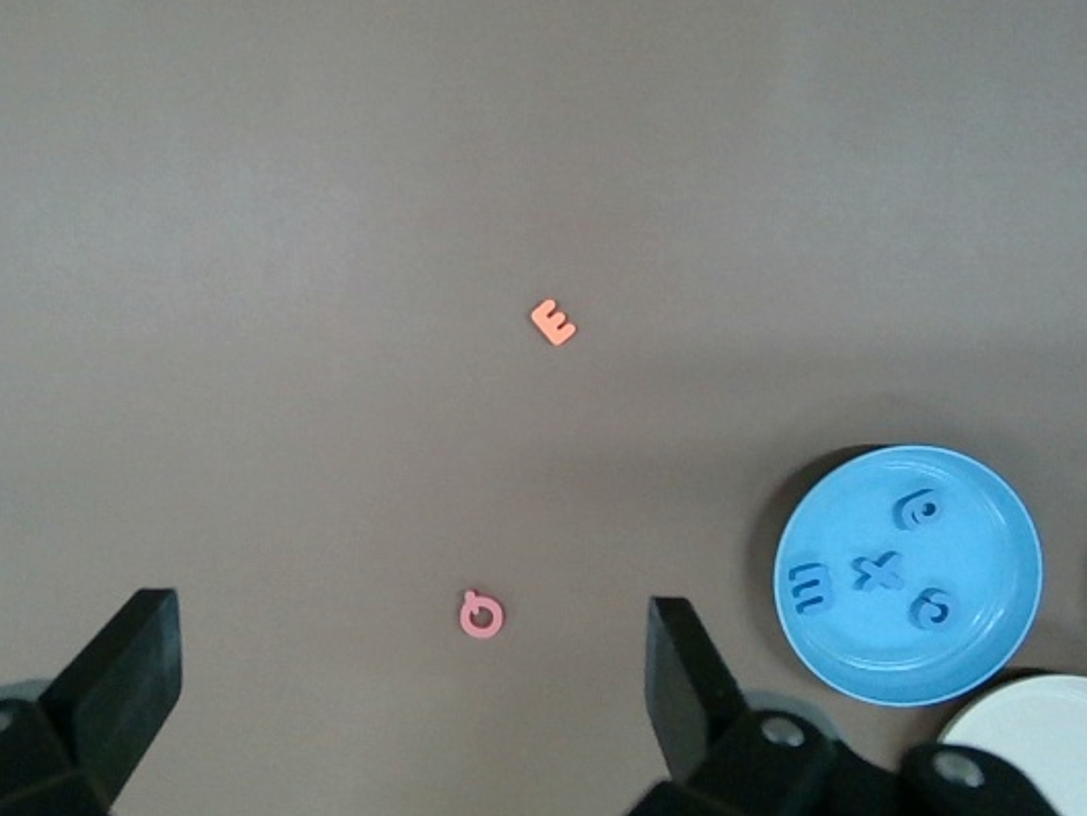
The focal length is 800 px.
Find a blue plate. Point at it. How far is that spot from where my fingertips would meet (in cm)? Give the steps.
Where the fingertips would meet: at (414, 634), depth: about 16.4 cm
Blue plate: at (987, 638), depth: about 59.8 cm
Forward = object depth - fingertip depth = 59.8 - 16.4 = 43.4 cm
Right of the fingertips: about 40.6 cm
Down from the fingertips: about 16.9 cm
Straight-line distance = sqrt(forward^2 + right^2 + down^2) = sqrt(43.4^2 + 40.6^2 + 16.9^2) = 61.8 cm
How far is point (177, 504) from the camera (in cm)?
61.4
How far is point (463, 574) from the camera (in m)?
0.615
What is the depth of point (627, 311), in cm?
60.1
